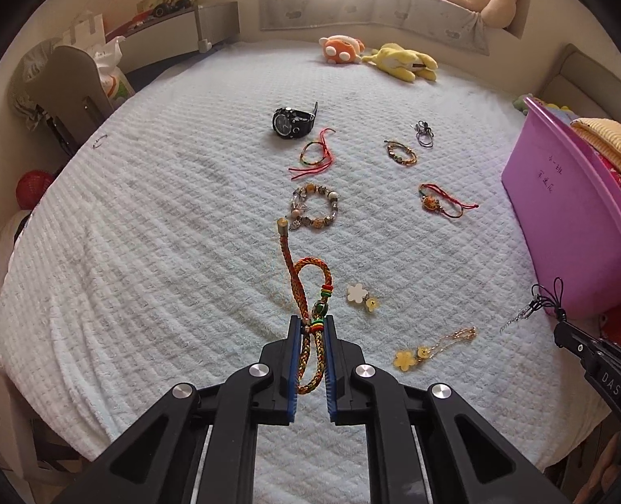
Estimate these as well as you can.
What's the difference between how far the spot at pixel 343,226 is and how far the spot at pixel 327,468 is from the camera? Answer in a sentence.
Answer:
The extra depth of the spot at pixel 343,226 over the spot at pixel 327,468 is 5.3 inches.
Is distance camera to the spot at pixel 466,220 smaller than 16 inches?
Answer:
Yes.
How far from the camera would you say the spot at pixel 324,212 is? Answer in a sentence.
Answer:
The spot at pixel 324,212 sits 11.6 inches from the camera.
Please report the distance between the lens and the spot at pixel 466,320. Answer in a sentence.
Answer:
From the lens, the spot at pixel 466,320 is about 8.8 inches away.
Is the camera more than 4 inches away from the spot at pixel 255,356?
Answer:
Yes.
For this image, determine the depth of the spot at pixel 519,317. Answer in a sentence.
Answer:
From where the picture was taken, the spot at pixel 519,317 is about 8.7 inches away.
